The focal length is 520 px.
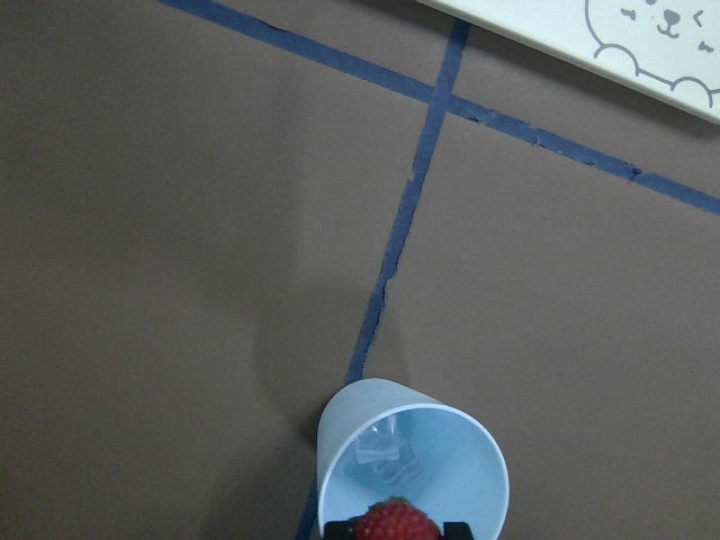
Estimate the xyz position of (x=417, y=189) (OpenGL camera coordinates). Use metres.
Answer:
(0.031, 0.045, -0.284)

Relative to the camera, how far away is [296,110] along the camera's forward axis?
0.882 ft

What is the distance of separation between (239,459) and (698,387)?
28.0 cm

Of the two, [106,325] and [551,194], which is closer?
[106,325]

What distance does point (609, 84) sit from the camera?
11.94 inches

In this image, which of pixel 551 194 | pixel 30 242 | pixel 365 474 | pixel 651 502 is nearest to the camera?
pixel 30 242

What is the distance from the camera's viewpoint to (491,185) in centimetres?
29.2

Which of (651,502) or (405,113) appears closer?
(405,113)

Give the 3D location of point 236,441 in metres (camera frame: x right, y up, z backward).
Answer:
(-0.064, -0.087, -0.271)

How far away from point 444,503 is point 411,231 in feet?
0.45

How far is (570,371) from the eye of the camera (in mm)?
307

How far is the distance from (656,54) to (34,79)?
13.21 inches

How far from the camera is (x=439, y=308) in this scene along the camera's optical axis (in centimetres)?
28.9

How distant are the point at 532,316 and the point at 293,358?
138 millimetres

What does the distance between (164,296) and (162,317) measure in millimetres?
11

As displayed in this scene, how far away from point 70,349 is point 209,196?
10.0 centimetres

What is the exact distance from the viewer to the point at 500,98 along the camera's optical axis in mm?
290

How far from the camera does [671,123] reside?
31.3 centimetres

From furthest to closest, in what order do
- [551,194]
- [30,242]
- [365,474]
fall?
[551,194] → [365,474] → [30,242]

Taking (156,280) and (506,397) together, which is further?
(506,397)

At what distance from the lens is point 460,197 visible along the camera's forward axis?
0.947 ft

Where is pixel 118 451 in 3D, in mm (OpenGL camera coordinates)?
(-120, -89, -259)

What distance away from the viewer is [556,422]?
30.7 centimetres
